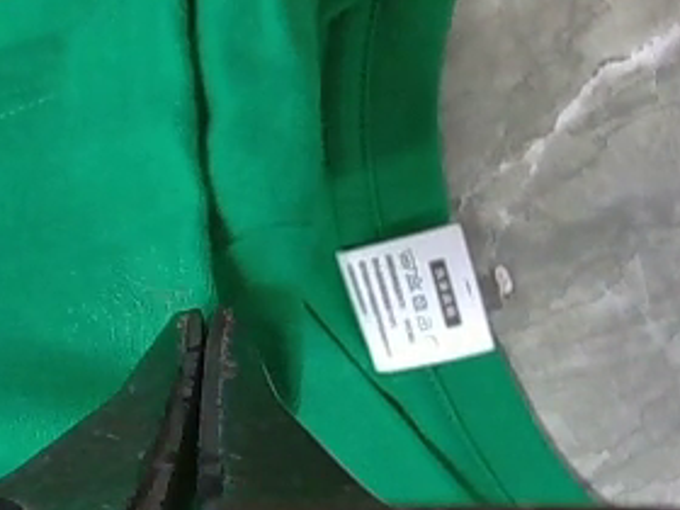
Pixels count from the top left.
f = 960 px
Question: the depth at point (671, 426)?
1. 16.2in
2. 9.5in
Answer: 2. 9.5in

Question: Range to point (469, 234)?
1. 6.5in
2. 9.4in
Answer: 2. 9.4in

Question: How far from the camera would you say point (506, 66) is?
1. 6.0in
2. 9.1in
Answer: 2. 9.1in

Question: What is the Euclidean distance between point (469, 234) and point (78, 333)?
1. 6.6in
2. 4.0in
Answer: 2. 4.0in

Question: Guess how far point (644, 88) is from the lens.
1. 40.7in
2. 9.1in
3. 15.0in
4. 24.7in
Answer: 2. 9.1in

Question: How far apart are point (644, 88) and point (559, 166) in real space, point to point?
1. 1.0in
2. 1.6in
Answer: 1. 1.0in

